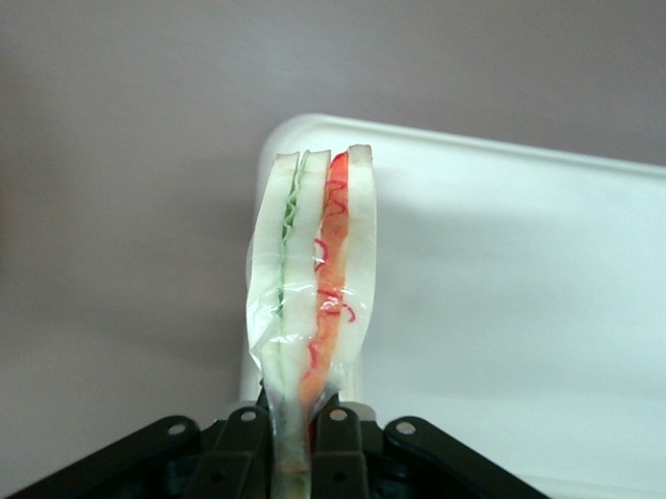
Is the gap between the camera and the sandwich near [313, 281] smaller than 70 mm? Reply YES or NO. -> NO
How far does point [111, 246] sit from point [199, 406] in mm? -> 139
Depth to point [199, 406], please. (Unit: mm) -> 315
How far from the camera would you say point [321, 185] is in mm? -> 151
